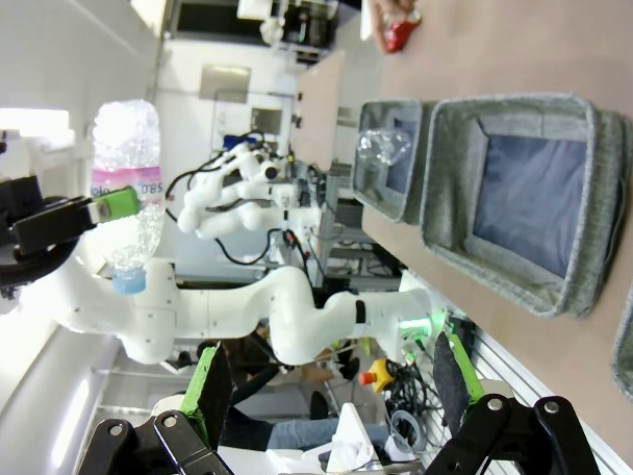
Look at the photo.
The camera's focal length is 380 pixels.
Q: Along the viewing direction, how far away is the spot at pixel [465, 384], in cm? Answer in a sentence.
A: Looking through the camera, the spot at pixel [465, 384] is about 10 centimeters away.
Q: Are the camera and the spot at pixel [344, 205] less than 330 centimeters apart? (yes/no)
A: Yes
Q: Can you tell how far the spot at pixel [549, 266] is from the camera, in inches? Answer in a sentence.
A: Looking through the camera, the spot at pixel [549, 266] is about 16 inches away.
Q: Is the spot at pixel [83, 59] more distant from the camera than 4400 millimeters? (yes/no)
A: No
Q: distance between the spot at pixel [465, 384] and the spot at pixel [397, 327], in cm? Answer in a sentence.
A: The direct distance between the spot at pixel [465, 384] and the spot at pixel [397, 327] works out to 81 centimeters.
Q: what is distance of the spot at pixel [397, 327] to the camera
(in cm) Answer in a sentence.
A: The spot at pixel [397, 327] appears at a camera distance of 88 centimeters.
